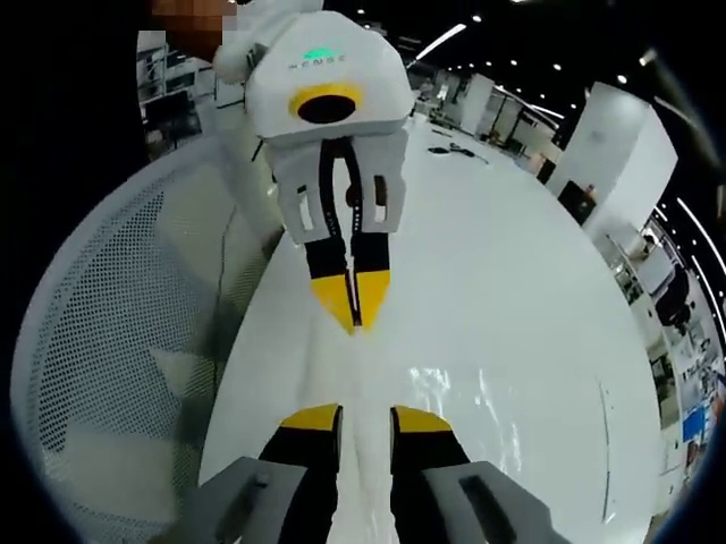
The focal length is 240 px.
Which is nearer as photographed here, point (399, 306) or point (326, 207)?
point (326, 207)

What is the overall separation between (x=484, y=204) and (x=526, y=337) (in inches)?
15.11

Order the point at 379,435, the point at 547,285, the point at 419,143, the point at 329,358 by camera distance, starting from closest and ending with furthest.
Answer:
the point at 379,435
the point at 329,358
the point at 547,285
the point at 419,143

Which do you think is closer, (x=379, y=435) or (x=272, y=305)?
(x=379, y=435)

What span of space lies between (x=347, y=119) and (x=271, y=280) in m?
0.201

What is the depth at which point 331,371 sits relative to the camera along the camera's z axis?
20.7cm

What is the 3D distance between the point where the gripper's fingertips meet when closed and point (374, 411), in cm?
8.2

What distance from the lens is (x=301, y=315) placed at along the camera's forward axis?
0.236 m

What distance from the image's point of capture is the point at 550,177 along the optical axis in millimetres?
1920

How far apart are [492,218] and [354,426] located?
521 millimetres

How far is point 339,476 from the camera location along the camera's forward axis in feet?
0.490

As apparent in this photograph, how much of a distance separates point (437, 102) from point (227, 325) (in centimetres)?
544.4

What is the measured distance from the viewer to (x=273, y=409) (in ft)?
0.569

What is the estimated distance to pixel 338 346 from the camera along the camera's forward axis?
22.4 cm

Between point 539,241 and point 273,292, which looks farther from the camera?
point 539,241

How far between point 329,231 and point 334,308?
0.048 meters

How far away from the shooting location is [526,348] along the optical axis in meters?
0.269

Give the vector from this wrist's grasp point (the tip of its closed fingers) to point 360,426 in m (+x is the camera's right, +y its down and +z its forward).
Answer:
(-0.014, 0.061, 0.053)

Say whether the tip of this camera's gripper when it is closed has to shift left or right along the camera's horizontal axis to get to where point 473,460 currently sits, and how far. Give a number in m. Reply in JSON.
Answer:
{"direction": "right", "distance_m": 0.095}

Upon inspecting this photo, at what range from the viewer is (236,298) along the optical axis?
0.234 metres

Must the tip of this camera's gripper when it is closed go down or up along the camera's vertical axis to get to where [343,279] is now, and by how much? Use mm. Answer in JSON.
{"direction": "up", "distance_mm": 62}

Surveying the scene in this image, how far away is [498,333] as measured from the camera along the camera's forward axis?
275 mm

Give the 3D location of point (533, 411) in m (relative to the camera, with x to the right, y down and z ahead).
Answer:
(0.209, 0.149, 0.210)

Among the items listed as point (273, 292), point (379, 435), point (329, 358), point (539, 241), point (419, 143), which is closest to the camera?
point (379, 435)

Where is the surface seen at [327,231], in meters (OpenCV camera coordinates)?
(-0.021, -0.034, 0.135)

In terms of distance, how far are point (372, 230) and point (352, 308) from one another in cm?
5.1

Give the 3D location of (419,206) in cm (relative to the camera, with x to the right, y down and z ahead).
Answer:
(10.4, -15.8, 42.4)
